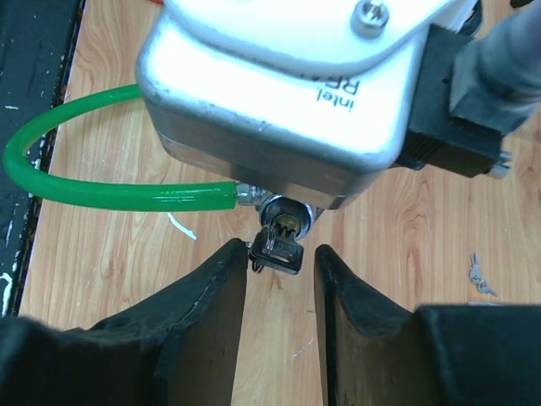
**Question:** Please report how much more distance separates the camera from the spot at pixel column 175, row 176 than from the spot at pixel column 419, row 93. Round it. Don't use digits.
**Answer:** twelve inches

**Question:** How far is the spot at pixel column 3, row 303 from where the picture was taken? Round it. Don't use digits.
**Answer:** twelve inches

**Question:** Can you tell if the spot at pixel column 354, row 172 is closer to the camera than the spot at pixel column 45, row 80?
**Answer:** yes

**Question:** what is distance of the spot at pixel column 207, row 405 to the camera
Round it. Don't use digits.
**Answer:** four inches

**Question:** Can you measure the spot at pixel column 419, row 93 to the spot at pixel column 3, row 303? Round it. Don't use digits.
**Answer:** fourteen inches

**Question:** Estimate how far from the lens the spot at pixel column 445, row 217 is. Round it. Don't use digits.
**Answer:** eighteen inches

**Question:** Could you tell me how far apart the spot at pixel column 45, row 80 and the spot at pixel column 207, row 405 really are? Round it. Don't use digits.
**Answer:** thirteen inches

